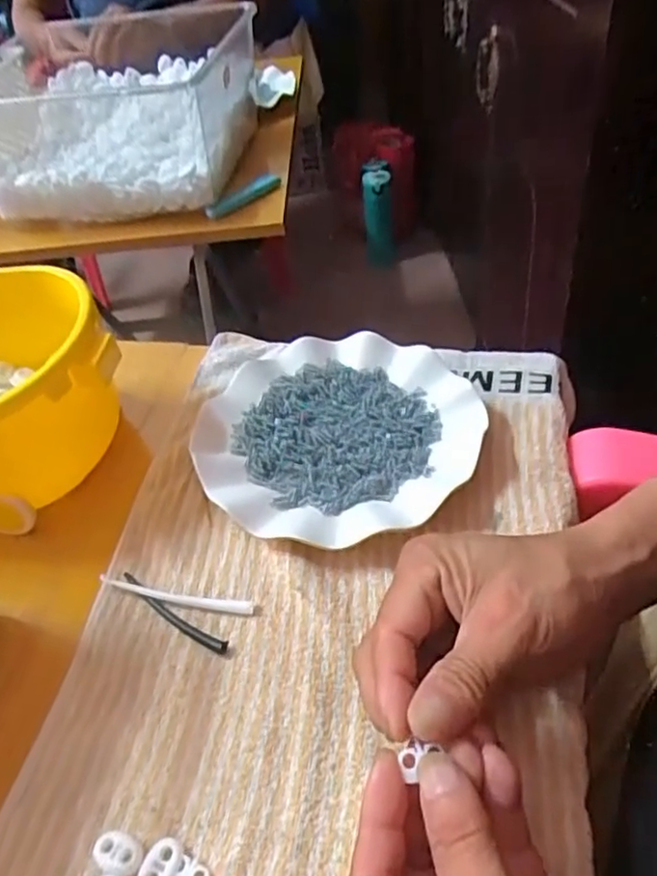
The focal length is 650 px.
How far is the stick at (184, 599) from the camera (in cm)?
37.0
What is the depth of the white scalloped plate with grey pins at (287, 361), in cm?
43.7
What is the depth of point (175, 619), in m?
0.361
